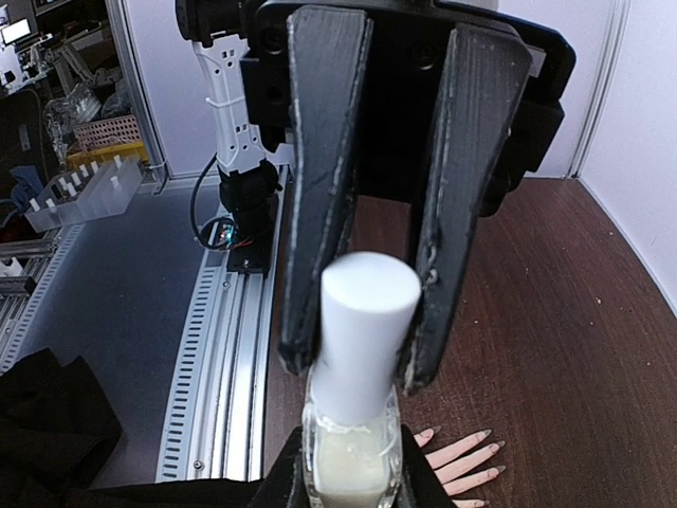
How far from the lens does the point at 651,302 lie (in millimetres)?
477

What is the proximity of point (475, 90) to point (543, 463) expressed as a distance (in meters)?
0.439

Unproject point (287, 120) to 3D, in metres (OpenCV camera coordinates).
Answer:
(-0.019, -0.044, 0.113)

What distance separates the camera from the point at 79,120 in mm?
722

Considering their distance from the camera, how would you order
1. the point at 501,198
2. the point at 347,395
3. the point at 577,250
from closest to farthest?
the point at 347,395
the point at 501,198
the point at 577,250

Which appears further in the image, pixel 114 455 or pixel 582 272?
pixel 582 272

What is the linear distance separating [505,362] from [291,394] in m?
0.279

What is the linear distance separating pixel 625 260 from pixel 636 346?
0.674 feet

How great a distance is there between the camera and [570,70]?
8.0 cm

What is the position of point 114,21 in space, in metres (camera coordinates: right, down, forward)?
(-0.429, -0.432, 0.482)

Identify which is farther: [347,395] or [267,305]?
[267,305]

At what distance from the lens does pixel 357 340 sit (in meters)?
0.054

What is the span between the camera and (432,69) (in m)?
0.081

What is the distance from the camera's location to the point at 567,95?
650mm

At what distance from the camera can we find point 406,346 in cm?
5.6

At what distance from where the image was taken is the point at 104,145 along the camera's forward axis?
29.62 inches

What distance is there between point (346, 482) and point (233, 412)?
38.2cm
